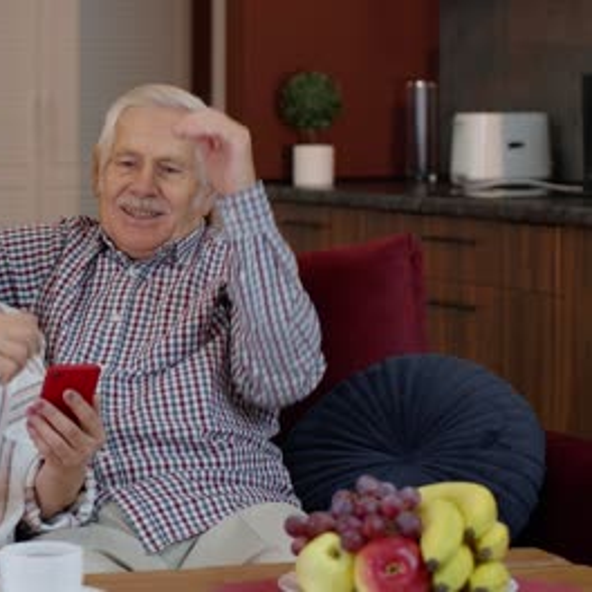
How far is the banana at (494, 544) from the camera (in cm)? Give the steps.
Edges: (494, 522), (494, 561)
Physical size: about 4.0 cm
Size in pixels = 561 - 522 = 39 px
Focal length: about 2090 px
Distance from the camera = focal length * physical size / size in pixels = 2090 * 4.0 / 39 = 214.4 cm
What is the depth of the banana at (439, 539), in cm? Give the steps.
Edges: (435, 498), (434, 571)
Physical size: about 7.6 cm
Size in pixels = sqrt((435 - 434)^2 + (571 - 498)^2) = 73 px
Distance from the camera = focal length * physical size / size in pixels = 2090 * 7.6 / 73 = 217.6 cm
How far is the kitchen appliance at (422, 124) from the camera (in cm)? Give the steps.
Edges: (422, 78), (422, 182)
Physical size: about 31.2 cm
Size in pixels = 182 - 78 = 104 px
Distance from the camera = focal length * physical size / size in pixels = 2090 * 31.2 / 104 = 627.0 cm
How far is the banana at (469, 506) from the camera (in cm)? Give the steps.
Edges: (420, 487), (487, 531)
Physical size: about 8.3 cm
Size in pixels = sqrt((487 - 420)^2 + (531 - 487)^2) = 80 px
Distance from the camera = focal length * physical size / size in pixels = 2090 * 8.3 / 80 = 216.8 cm
